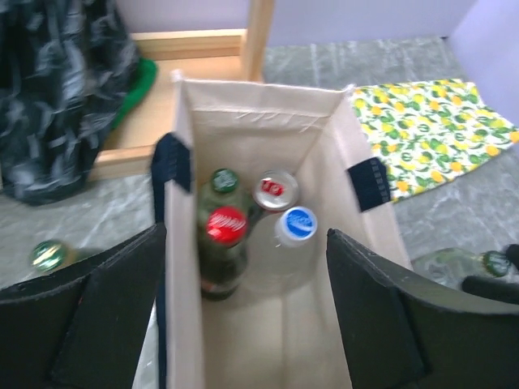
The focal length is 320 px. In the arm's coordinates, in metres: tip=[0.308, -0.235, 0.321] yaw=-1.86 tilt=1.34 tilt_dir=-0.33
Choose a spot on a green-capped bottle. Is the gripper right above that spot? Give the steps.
Green-capped bottle: pixel (225, 181)
Spot straight below the gripper: (218, 294)
Offset right in the image ~ -0.004 m
Offset up in the image ~ 0.100 m
Image right, in the arm's axes = (cos(yaw), sin(yaw)) = (cos(-1.86), sin(-1.86)) = (-0.285, -0.958)
Image up, in the arm's axes = (-sin(yaw), cos(yaw)) = (0.958, -0.285)
Move = offset right * image right + offset up * image up = -0.004 * (-0.285, -0.958) + 0.100 * (0.958, -0.285) = (0.097, -0.025) m
Target = tip + move = (0.308, -0.235) + (0.097, -0.025) = (0.405, -0.260) m
Distance to move = sqrt(0.097**2 + (-0.025)**2) = 0.100 m
Lined up (within 0.02 m)? 0.100 >= 0.02, so no
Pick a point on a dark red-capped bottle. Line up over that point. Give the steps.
Dark red-capped bottle: pixel (225, 231)
Spot straight below the gripper: (218, 294)
Offset right in the image ~ -0.006 m, ignoring height (the point only appears right of the landing spot because of the viewpoint)
Offset up in the image ~ 0.022 m
Image right, in the arm's axes = (cos(yaw), sin(yaw)) = (cos(-1.86), sin(-1.86)) = (-0.285, -0.958)
Image up, in the arm's axes = (-sin(yaw), cos(yaw)) = (0.958, -0.285)
Move = offset right * image right + offset up * image up = -0.006 * (-0.285, -0.958) + 0.022 * (0.958, -0.285) = (0.023, -0.001) m
Target = tip + move = (0.308, -0.235) + (0.023, -0.001) = (0.331, -0.236) m
Distance to move = sqrt(0.023**2 + (-0.001)**2) = 0.023 m
Lined up to begin with (within 0.02 m)? 0.023 >= 0.02, so no
